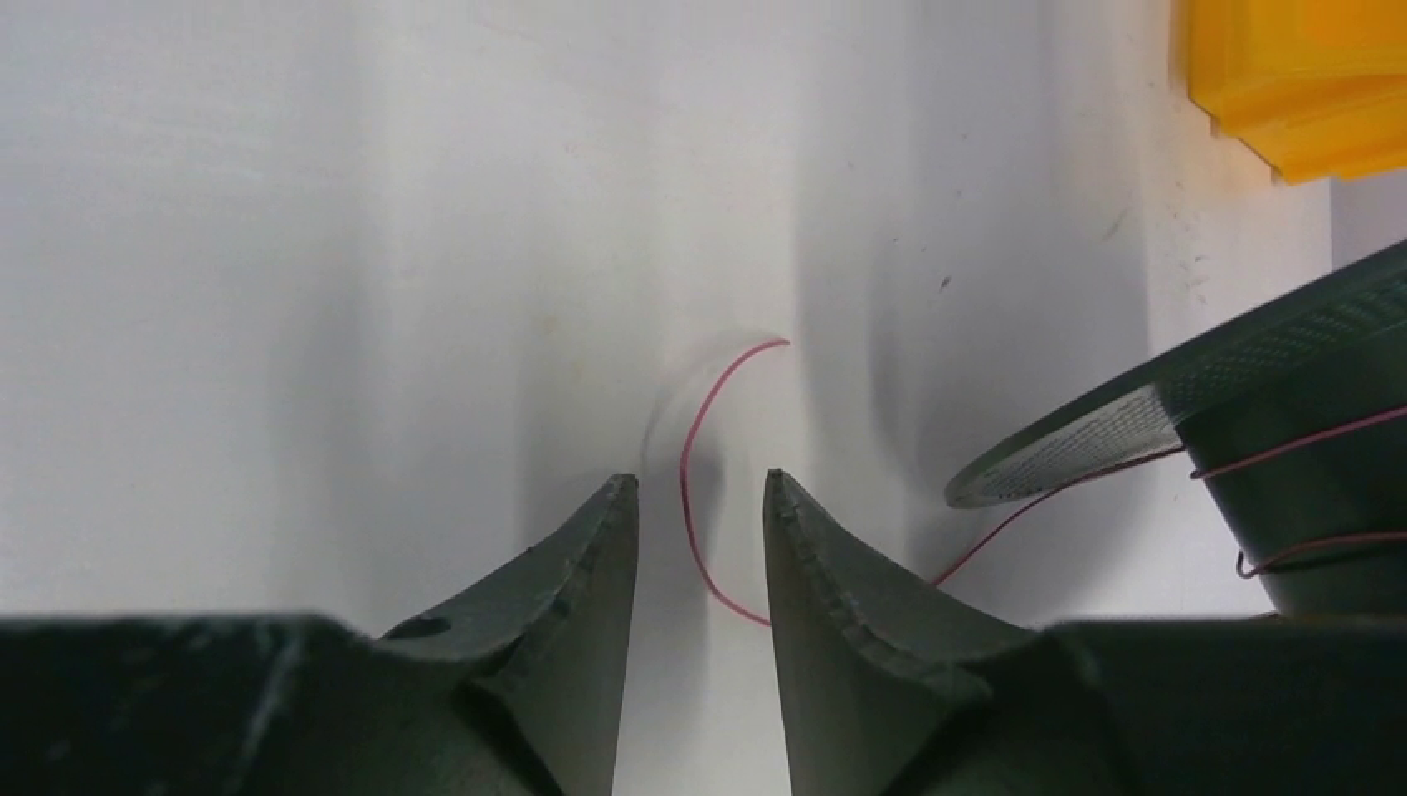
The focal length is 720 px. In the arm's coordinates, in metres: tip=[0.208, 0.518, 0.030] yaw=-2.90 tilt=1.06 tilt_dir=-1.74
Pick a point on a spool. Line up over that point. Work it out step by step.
Spool: at (1278, 417)
Spot straight below the gripper: (659, 485)
Gap right in the picture ≈ 0.102 m
Gap up in the picture ≈ 0.014 m
Picture right, in the arm's axes = (cos(yaw), sin(yaw)) = (cos(-2.90), sin(-2.90)) = (-0.971, -0.239)
Picture up, in the arm's axes = (-sin(yaw), cos(yaw)) = (0.239, -0.971)
Move = gap right × picture right + gap up × picture up = 0.102 × (-0.971, -0.239) + 0.014 × (0.239, -0.971) = (-0.096, -0.038) m
New position = tip + move = (0.208, 0.518) + (-0.096, -0.038) = (0.112, 0.480) m
Distance to move = √((-0.096)² + (-0.038)²) = 0.103 m
Lined up before the move (within 0.02 m)? 0.103 ≥ 0.02, so no
